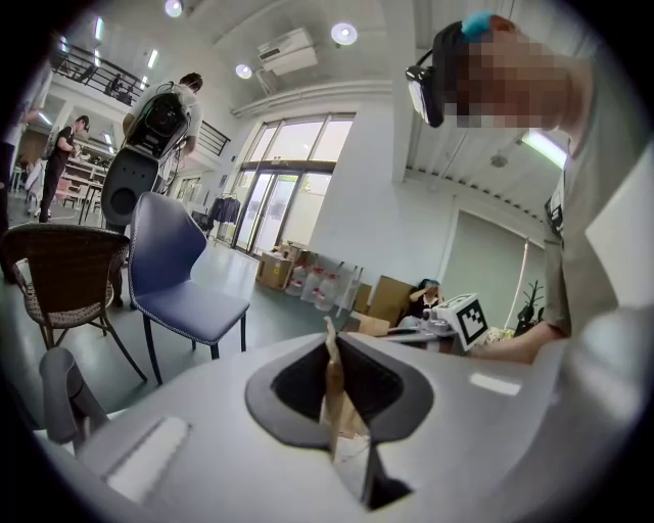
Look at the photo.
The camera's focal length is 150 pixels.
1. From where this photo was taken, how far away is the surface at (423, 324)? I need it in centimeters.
23 cm
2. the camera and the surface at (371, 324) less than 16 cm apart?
no
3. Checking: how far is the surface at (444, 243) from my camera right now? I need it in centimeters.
213 cm
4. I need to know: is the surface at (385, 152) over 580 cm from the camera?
no
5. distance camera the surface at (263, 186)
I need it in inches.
146 in
